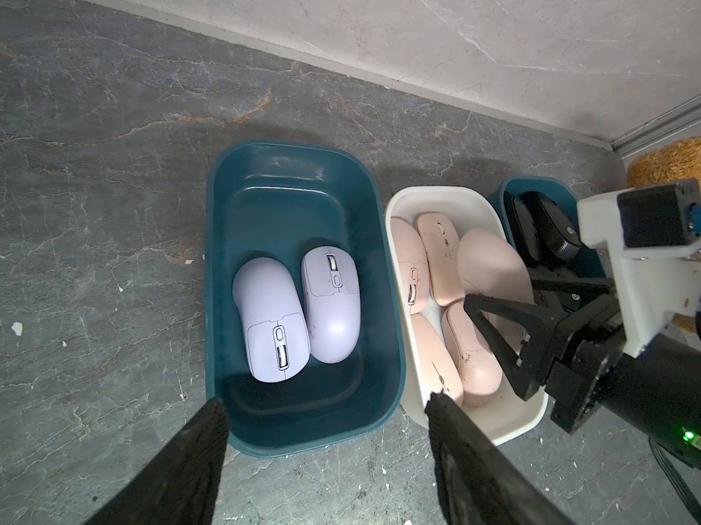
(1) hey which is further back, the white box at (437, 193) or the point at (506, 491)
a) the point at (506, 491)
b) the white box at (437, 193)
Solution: b
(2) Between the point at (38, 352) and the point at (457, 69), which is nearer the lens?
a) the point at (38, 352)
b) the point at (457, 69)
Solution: a
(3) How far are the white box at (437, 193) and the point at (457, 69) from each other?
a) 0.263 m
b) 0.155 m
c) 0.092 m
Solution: a
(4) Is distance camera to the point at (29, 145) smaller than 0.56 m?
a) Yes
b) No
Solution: a
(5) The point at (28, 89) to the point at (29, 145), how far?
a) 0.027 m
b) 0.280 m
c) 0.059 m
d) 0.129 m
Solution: c
